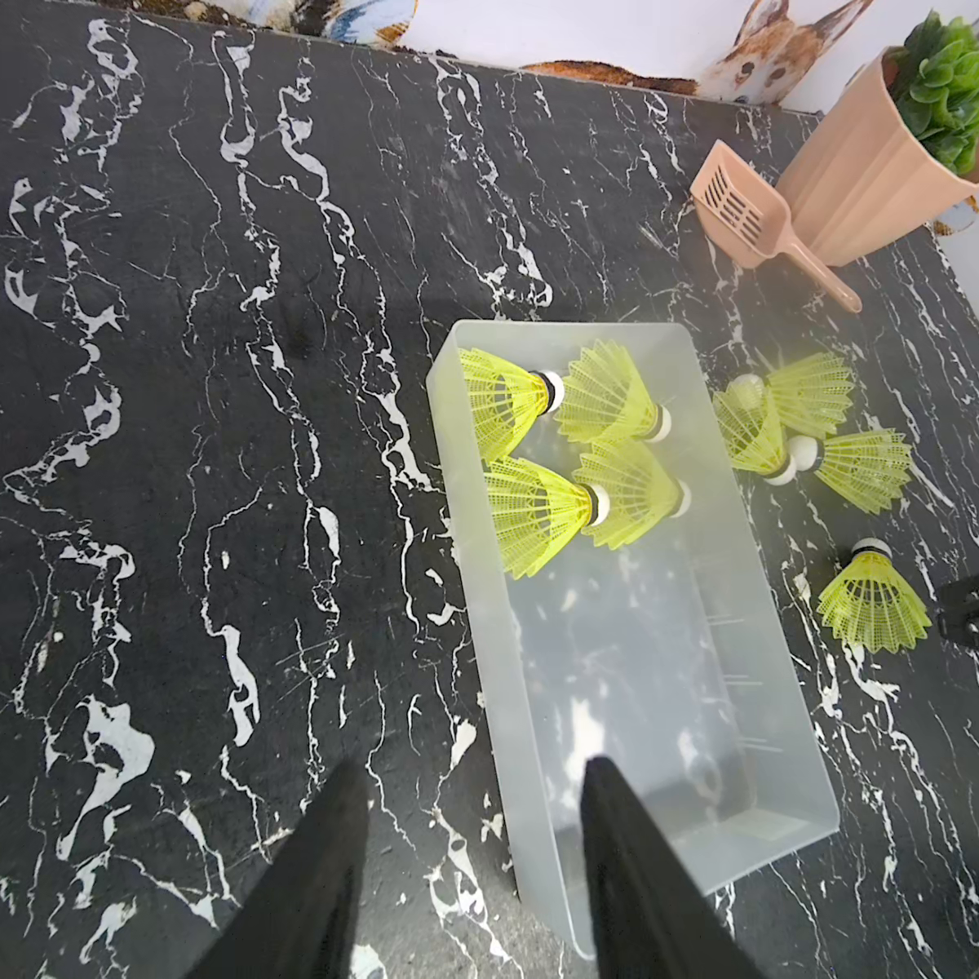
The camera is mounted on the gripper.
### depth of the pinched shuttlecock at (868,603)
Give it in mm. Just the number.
409

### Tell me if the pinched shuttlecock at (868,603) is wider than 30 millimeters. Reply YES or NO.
YES.

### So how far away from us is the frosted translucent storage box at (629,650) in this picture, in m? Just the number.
0.341

